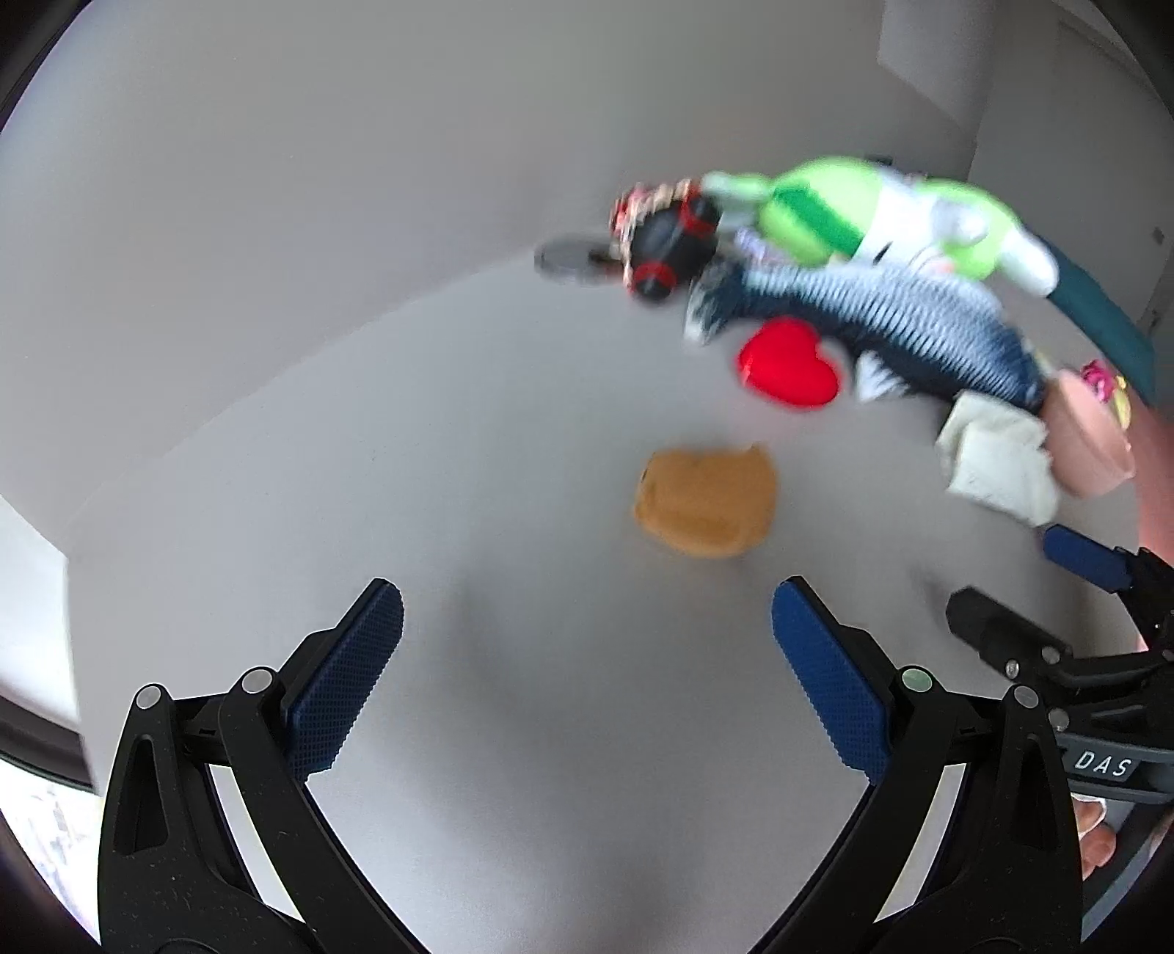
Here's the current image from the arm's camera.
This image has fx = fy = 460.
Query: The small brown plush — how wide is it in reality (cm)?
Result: 5 centimetres, roughly.
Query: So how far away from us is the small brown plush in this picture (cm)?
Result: Somewhere near 14 centimetres.
